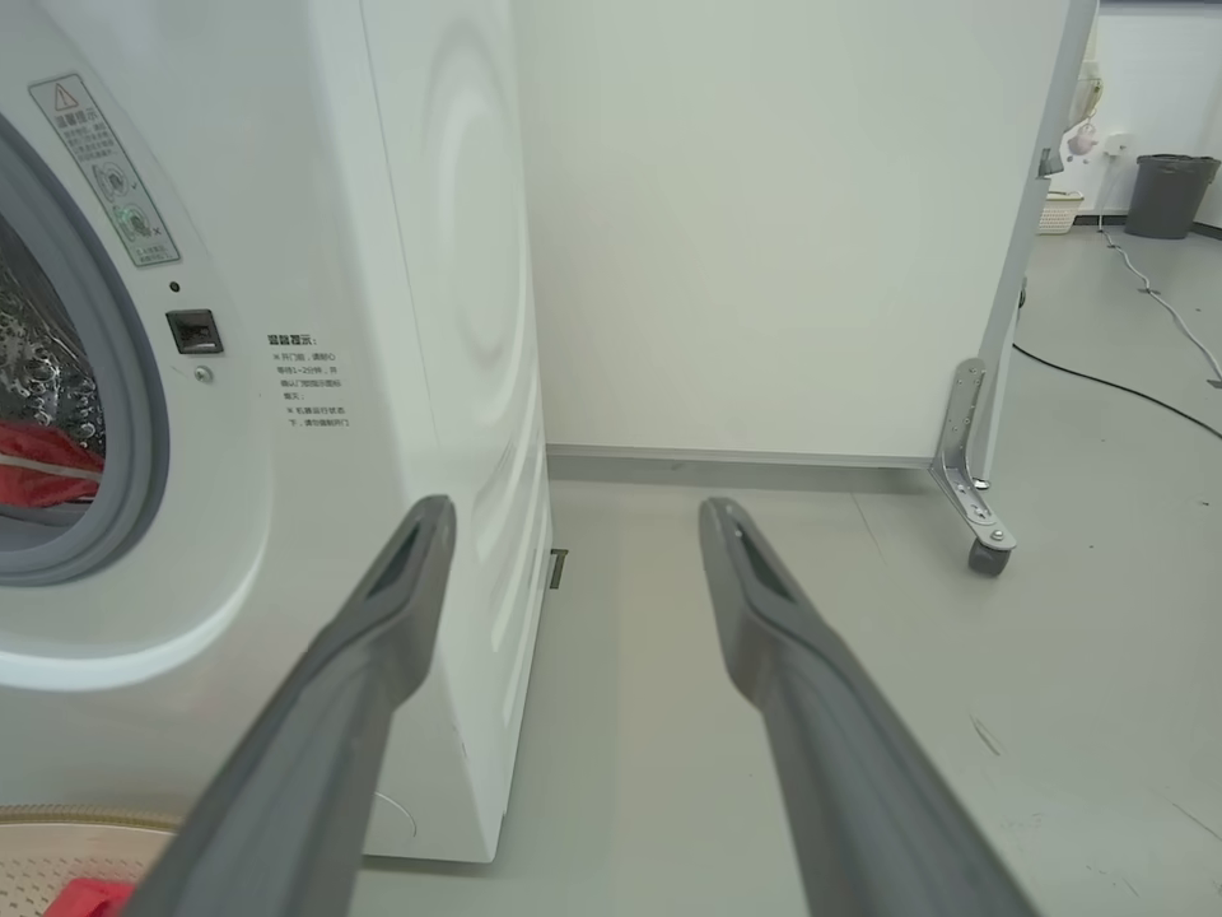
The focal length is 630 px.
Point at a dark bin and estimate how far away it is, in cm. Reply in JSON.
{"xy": [1171, 182], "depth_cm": 217.8}
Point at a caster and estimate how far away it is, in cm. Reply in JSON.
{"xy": [990, 558], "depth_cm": 74.3}
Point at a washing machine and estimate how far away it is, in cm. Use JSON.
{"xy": [136, 231], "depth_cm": 26.0}
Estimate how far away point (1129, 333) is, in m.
1.423
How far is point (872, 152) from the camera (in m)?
0.679
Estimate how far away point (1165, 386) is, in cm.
118.7
